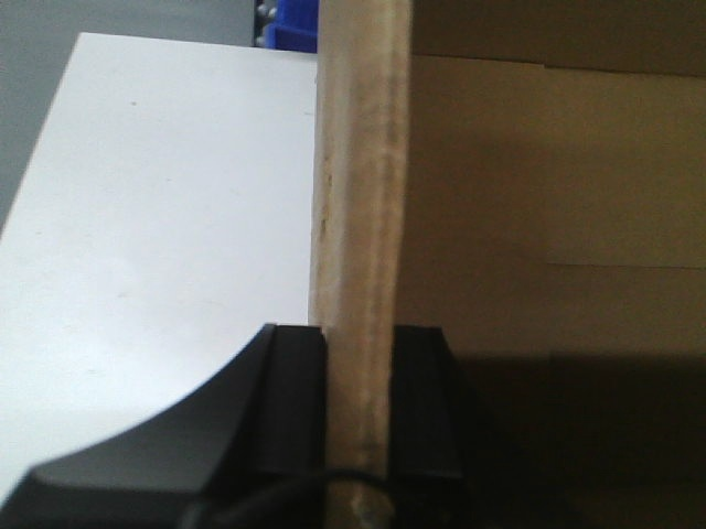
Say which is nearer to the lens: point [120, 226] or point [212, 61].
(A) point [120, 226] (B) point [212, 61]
(A) point [120, 226]
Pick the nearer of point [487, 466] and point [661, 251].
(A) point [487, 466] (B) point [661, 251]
(A) point [487, 466]
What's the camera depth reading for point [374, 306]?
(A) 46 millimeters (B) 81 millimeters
(B) 81 millimeters
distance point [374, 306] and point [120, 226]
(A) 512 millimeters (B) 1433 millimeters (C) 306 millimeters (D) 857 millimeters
(A) 512 millimeters
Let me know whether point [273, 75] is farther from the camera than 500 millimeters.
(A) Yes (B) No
(A) Yes
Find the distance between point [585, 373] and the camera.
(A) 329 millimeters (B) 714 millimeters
(A) 329 millimeters
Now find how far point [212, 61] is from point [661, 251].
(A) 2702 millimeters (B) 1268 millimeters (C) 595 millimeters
(C) 595 millimeters
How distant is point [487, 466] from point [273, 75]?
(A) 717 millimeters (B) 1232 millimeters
(A) 717 millimeters
